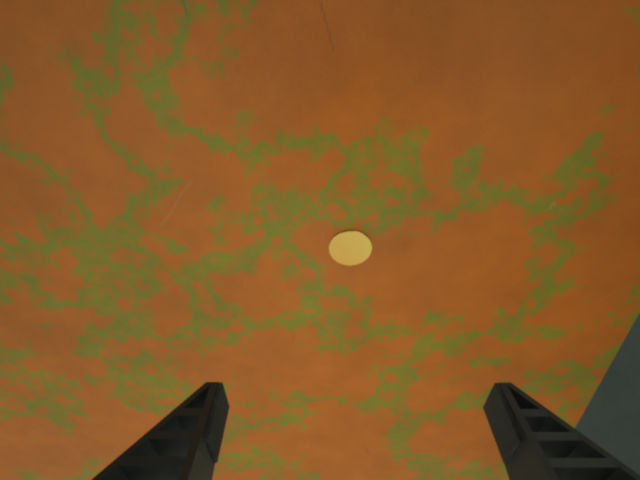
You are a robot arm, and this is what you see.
Operator: What's the distance from my viewpoint to the coin at (350,247), in cm? Reply in plain English.
Robot: Somewhere near 20.8 cm.
Operator: What's the distance from my viewpoint to the spot at pixel (437,469), in cm? Reply in plain English.
Robot: Somewhere near 37.7 cm.
Operator: What's the distance from my viewpoint to the spot at pixel (97,359), in cm? Reply in plain English.
Robot: Somewhere near 27.7 cm.
Operator: What's the distance from my viewpoint to the spot at pixel (140,97), in cm? Reply in plain English.
Robot: Somewhere near 16.3 cm.
Operator: What's the distance from my viewpoint to the spot at pixel (248,103), in cm? Reply in plain English.
Robot: Somewhere near 16.4 cm.
Operator: What's the distance from my viewpoint to the spot at pixel (601,101), in cm? Reply in plain English.
Robot: Somewhere near 16.1 cm.
Operator: How far back from the lens is the spot at pixel (625,28), in cm? Reply in plain English.
Robot: 14.5 cm.
Operator: please estimate depth for the spot at pixel (112,378)
Give it in cm. Reply in plain English.
Robot: About 29.1 cm.
